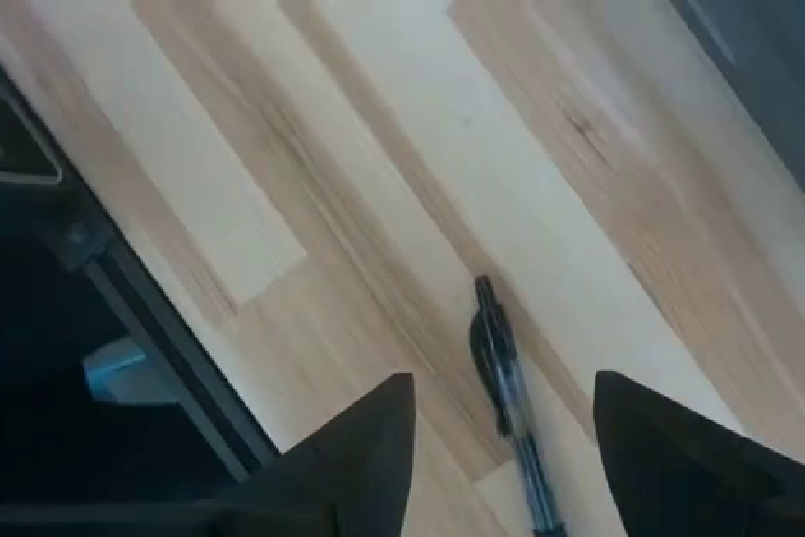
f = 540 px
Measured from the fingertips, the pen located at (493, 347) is 7 centimetres away.
